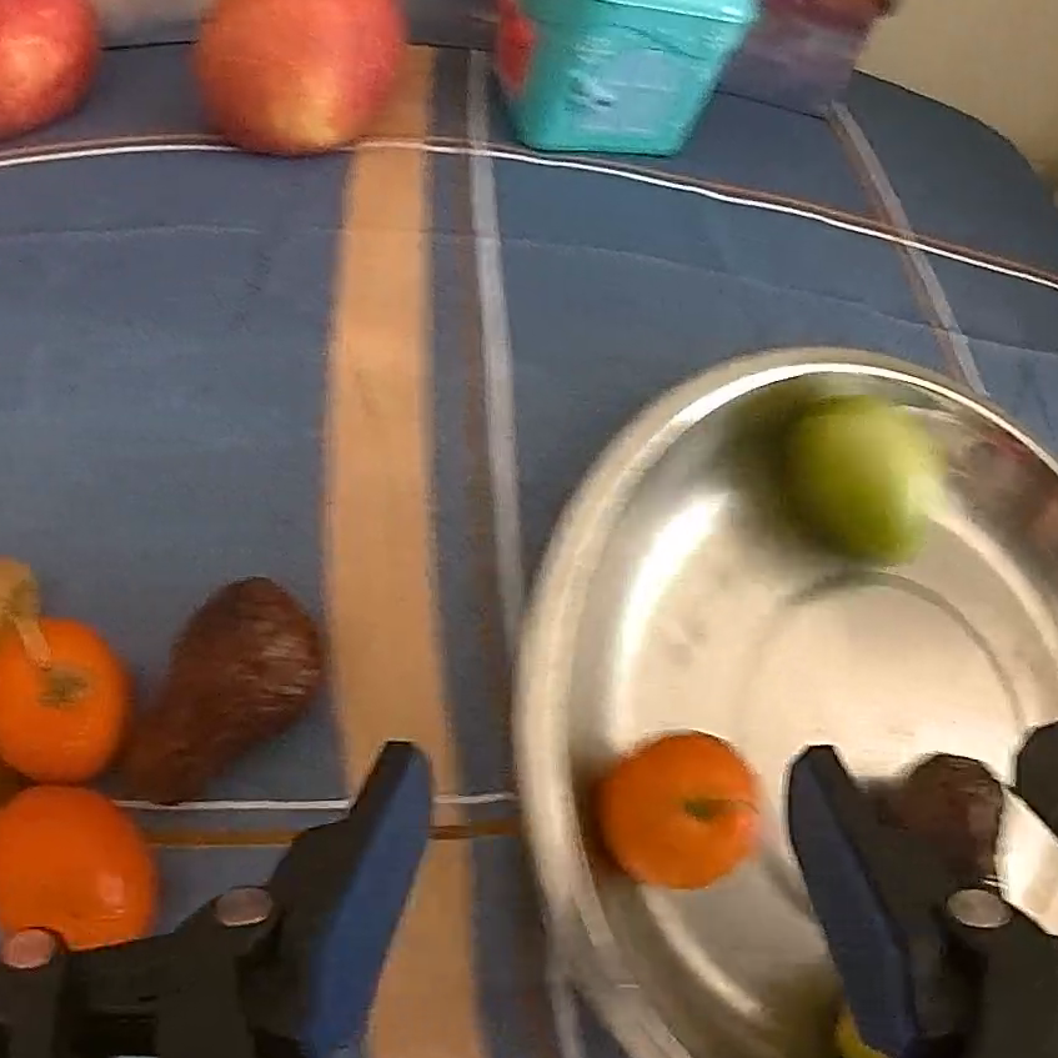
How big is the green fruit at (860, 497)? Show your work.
Real size: about 4.9 cm
Edges: (860, 394), (860, 563)
Size in pixels = 563 - 394 = 169 px
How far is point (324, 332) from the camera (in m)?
0.194
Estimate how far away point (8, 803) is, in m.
0.111
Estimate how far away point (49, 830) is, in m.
0.110
